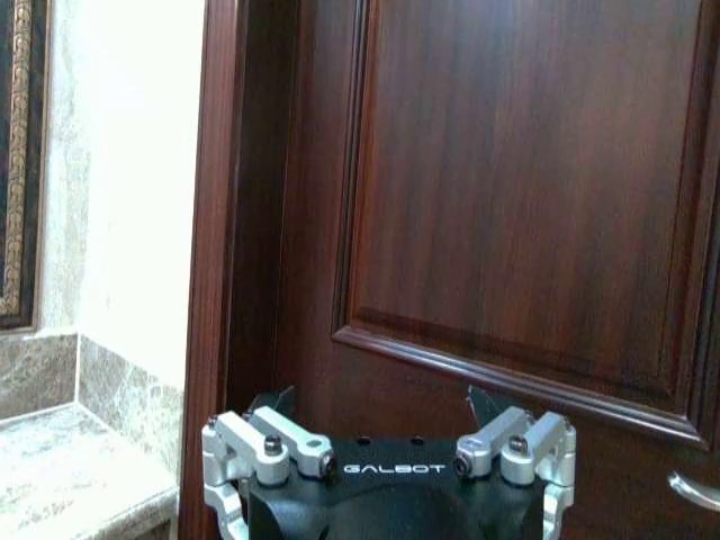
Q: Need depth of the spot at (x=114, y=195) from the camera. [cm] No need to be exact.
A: 71 cm.
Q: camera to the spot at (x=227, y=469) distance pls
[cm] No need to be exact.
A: 15 cm.
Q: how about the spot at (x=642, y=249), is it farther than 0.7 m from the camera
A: Nope.
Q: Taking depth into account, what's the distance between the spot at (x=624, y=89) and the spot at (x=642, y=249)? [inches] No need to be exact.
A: 5 in.
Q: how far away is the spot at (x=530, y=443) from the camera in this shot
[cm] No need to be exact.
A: 14 cm.
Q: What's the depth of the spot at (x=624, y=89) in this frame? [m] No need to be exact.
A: 0.38 m.
